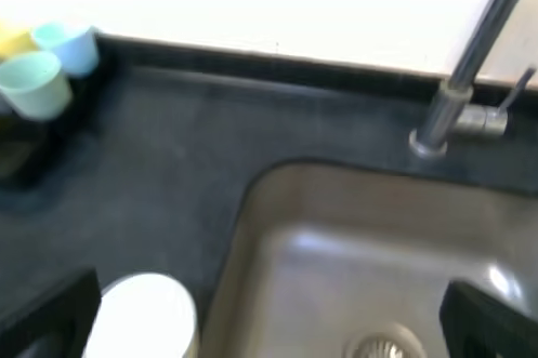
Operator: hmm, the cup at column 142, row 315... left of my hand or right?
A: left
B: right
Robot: A: left
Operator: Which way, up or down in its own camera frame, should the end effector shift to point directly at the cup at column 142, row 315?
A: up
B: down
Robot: B: down
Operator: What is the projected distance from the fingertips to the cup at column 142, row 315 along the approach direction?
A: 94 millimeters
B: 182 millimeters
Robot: A: 94 millimeters
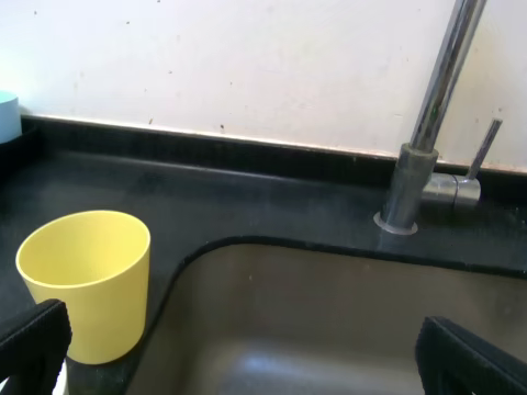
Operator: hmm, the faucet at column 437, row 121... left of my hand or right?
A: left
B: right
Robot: B: right
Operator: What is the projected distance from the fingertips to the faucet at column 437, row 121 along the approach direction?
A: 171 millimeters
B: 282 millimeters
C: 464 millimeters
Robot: B: 282 millimeters
